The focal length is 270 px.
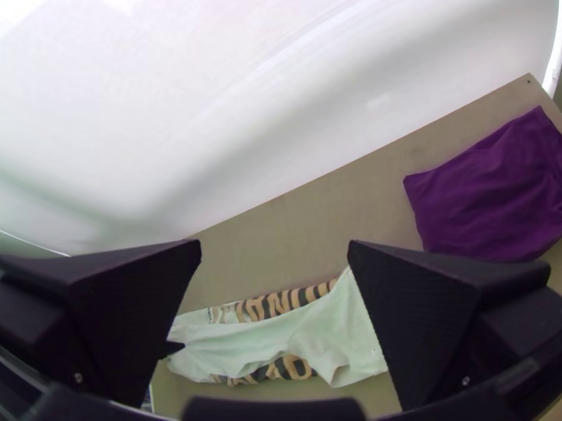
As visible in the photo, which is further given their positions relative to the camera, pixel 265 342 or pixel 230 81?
pixel 265 342

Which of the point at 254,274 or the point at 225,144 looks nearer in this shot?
the point at 225,144

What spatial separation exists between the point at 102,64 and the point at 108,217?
53.6 centimetres

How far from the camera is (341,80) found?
42.0cm

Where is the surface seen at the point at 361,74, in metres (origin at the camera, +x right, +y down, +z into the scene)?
(0.144, -0.235, 0.411)

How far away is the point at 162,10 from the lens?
9.97 inches

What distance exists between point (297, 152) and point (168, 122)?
11.00 inches

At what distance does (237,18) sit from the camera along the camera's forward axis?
292mm

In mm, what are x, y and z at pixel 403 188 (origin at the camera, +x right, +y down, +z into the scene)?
(212, -34, 430)

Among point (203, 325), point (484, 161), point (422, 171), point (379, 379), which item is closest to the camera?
point (484, 161)

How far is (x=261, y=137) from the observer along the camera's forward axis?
52.2cm

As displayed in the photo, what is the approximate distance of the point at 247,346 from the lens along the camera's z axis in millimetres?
511

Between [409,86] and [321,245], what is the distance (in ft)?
1.173

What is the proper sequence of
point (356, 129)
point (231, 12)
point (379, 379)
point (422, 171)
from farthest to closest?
point (356, 129) > point (422, 171) > point (379, 379) > point (231, 12)

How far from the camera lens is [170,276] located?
0.276ft

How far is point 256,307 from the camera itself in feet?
1.688

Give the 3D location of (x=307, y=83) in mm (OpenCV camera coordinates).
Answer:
(46, -214, 419)

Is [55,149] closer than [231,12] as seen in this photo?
No

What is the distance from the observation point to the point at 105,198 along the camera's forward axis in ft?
2.007

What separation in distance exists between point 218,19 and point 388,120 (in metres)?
0.398

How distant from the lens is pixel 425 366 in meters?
0.059

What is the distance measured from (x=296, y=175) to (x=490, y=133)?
433mm

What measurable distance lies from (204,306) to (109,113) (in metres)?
0.496
